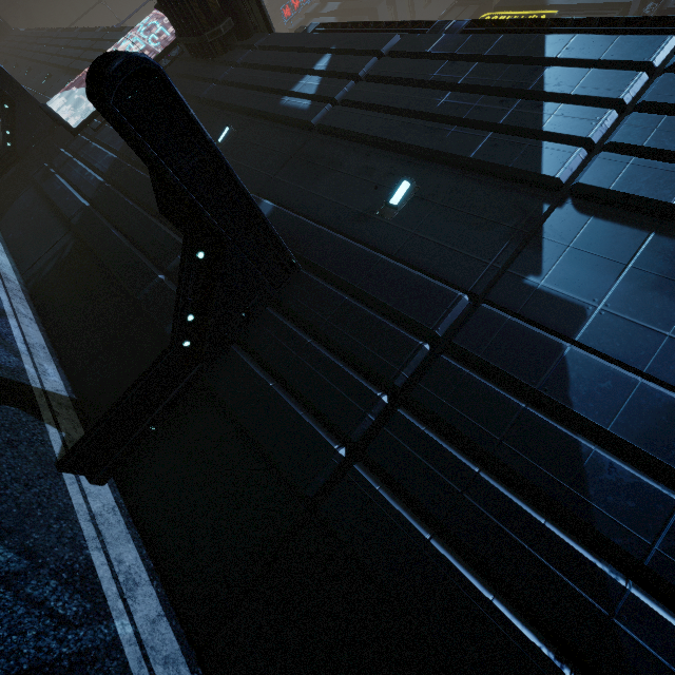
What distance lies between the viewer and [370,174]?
280 inches

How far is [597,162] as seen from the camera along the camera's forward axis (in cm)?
512

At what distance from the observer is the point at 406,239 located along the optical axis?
236 inches

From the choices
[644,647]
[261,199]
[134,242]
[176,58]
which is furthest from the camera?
[176,58]

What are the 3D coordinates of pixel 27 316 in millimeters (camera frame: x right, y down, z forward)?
(-7982, -530, 8703)

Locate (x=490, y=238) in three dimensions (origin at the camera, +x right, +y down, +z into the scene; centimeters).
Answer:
(246, -158, 542)

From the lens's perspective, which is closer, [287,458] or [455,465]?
[455,465]

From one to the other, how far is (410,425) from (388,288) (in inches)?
86.5

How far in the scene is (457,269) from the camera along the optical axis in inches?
212

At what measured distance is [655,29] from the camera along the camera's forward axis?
21.4 feet

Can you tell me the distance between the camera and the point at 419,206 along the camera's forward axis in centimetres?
625

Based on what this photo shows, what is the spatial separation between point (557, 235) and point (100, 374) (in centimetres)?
892

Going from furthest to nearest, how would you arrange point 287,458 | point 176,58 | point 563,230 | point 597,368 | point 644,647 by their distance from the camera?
point 176,58 → point 563,230 → point 287,458 → point 597,368 → point 644,647

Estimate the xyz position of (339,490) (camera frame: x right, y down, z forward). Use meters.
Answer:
(0.02, 1.95, 4.28)

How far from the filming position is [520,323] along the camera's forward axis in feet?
14.6

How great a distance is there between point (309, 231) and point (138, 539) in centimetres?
592

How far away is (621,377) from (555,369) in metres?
0.64

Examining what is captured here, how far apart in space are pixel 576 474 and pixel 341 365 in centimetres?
307

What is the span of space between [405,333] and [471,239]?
204 cm

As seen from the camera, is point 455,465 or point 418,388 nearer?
point 455,465

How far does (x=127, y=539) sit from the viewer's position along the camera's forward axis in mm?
4969

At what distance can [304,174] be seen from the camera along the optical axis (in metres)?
7.92

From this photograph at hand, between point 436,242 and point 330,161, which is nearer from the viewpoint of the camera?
point 436,242
